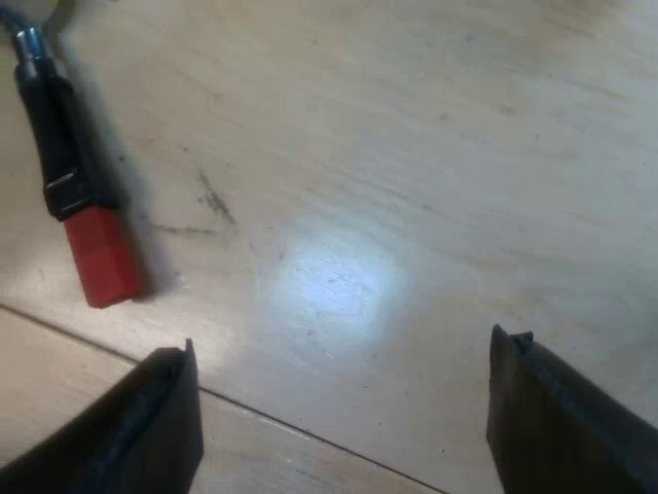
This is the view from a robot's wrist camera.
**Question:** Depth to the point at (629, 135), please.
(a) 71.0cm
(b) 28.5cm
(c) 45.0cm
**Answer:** b

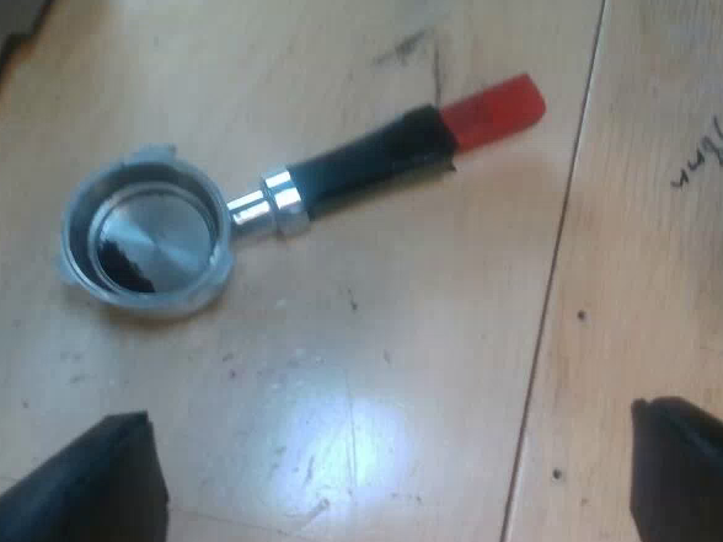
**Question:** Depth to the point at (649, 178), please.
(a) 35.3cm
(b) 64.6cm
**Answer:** a

